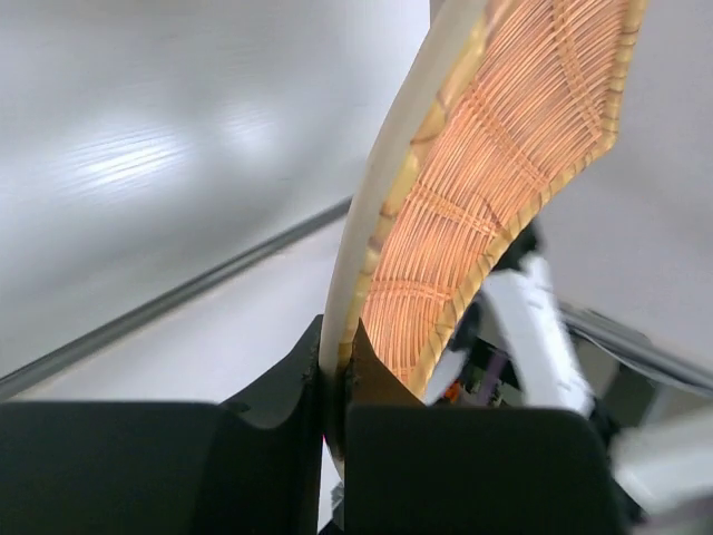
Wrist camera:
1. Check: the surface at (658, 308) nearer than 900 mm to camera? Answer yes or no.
Yes.
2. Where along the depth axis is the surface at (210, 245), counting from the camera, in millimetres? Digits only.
320
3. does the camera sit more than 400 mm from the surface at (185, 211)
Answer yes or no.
No.
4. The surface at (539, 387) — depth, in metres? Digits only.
0.486
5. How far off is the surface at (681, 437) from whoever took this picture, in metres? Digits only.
0.427
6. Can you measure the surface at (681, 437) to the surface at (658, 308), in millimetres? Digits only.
309
